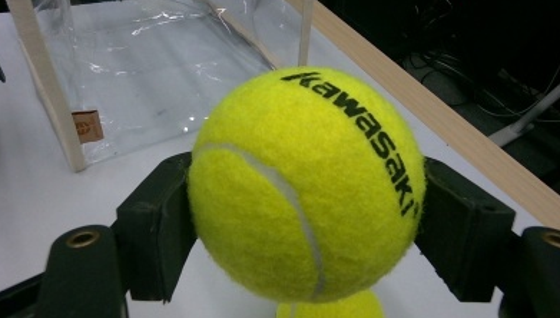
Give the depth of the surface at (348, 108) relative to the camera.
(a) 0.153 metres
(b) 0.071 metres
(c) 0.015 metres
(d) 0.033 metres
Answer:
(b)
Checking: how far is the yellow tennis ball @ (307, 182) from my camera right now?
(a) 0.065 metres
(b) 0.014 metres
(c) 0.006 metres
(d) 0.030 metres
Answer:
(a)
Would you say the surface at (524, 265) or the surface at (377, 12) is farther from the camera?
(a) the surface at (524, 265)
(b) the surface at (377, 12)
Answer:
(b)
